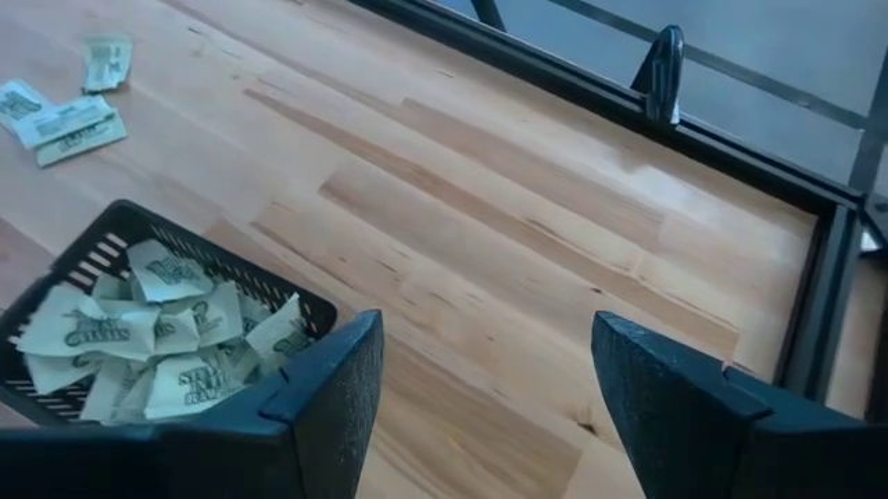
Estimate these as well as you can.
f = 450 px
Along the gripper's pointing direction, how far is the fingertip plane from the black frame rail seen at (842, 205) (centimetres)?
21.6 cm
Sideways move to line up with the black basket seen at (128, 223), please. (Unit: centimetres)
left 20.6 cm
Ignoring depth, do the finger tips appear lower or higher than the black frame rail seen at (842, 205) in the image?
lower
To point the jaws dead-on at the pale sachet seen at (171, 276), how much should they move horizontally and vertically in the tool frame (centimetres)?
left 17.1 cm, down 4.7 cm
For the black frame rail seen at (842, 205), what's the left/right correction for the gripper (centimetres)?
right 26.9 cm
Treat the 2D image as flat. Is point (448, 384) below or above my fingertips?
below
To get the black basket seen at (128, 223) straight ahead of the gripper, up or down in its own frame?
down
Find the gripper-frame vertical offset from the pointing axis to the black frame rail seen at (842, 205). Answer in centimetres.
down 2.7 cm
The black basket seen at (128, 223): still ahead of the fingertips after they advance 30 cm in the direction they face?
nope
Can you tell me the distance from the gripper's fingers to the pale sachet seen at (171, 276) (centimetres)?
22.3 cm
